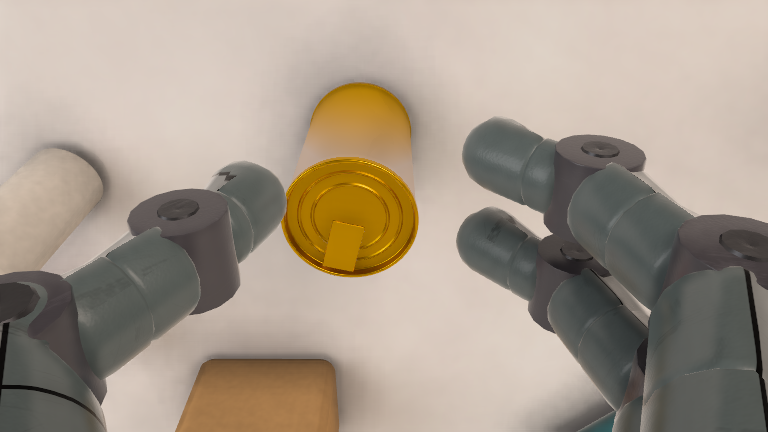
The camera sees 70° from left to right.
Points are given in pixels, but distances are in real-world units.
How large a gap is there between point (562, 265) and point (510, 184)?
1.9 centimetres

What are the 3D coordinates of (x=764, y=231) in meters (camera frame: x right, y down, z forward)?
(0.053, 0.002, 0.076)

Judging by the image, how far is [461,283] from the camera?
0.37 m

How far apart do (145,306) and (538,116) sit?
0.26 meters

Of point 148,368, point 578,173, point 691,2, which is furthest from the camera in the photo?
point 148,368

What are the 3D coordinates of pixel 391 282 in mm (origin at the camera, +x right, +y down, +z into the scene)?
(5, 45, 370)

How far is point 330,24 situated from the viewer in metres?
0.28

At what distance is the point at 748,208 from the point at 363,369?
0.28 m

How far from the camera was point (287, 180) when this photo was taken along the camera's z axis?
13.05 inches

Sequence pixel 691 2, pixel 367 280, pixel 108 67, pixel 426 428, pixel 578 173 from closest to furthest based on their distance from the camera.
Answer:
pixel 578 173 < pixel 691 2 < pixel 108 67 < pixel 367 280 < pixel 426 428

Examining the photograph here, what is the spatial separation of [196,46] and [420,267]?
18.9 centimetres

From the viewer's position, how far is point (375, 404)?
0.43m

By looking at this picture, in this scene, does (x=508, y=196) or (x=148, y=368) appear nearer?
(x=508, y=196)

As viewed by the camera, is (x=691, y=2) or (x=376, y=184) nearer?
(x=376, y=184)

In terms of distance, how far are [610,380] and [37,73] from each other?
12.77 inches

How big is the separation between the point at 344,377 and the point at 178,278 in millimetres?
340

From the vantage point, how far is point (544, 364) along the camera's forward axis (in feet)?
1.34

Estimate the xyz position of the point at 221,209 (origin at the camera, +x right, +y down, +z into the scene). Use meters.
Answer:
(-0.031, -0.001, 0.105)

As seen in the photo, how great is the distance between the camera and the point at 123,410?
17.27 inches

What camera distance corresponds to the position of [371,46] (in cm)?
29.0

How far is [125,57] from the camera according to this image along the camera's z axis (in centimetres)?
29.4

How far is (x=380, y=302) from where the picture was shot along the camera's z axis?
0.38m
